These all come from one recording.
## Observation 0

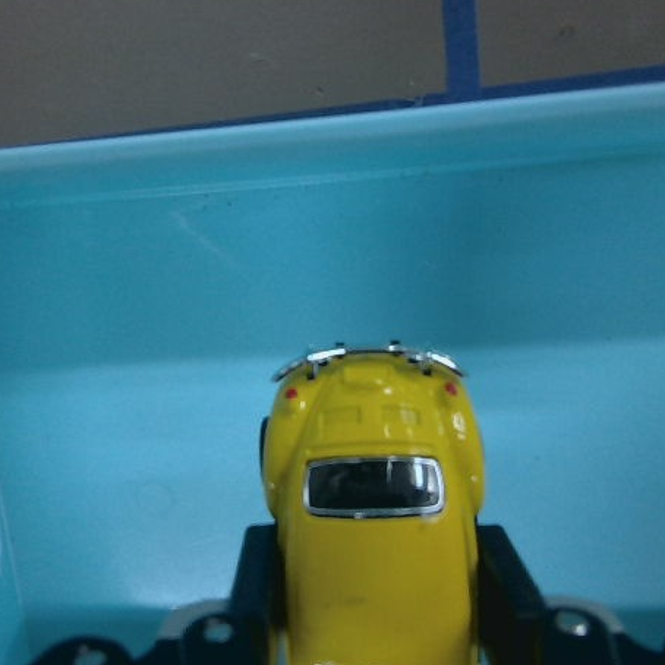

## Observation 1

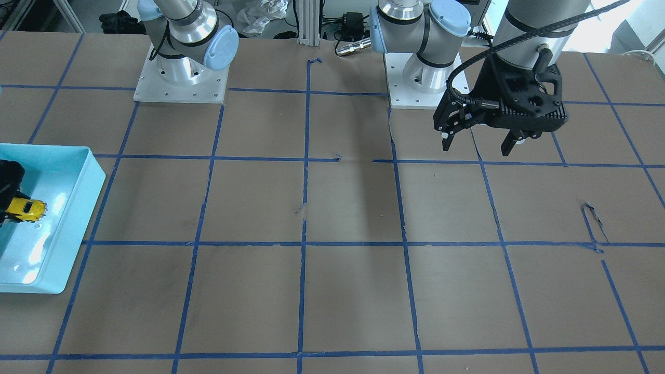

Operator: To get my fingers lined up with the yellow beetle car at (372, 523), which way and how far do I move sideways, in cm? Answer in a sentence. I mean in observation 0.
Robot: The off-center distance of the yellow beetle car at (372, 523) from the gripper centerline is 0.3 cm to the left.
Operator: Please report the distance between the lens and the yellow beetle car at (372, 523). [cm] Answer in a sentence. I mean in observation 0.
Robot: The photo places the yellow beetle car at (372, 523) at a depth of 12.9 cm.
